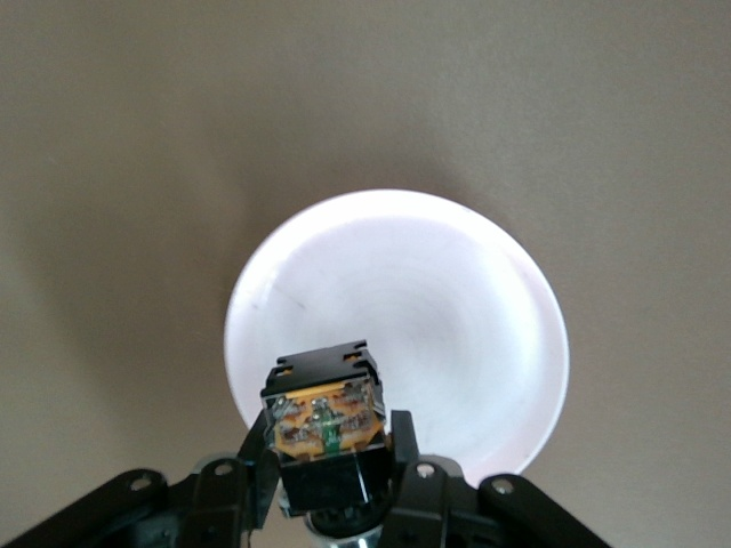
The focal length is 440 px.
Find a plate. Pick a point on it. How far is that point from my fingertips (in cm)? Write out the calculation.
Where the fingertips would meet: at (339, 436), depth ≈ 16.4 cm
Plate: at (404, 271), depth ≈ 24.2 cm
Ahead = object depth − fingertip depth = 24.2 − 16.4 = 7.8 cm
Right of the fingertips ≈ 3.1 cm
Down from the fingertips ≈ -6.2 cm
Straight-line distance = √(ahead² + right² + down²) = √(7.8² + 3.1² + (-6.2)²) = 10.4 cm
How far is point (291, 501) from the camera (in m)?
0.133
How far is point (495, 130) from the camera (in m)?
0.225
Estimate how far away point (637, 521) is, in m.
0.254
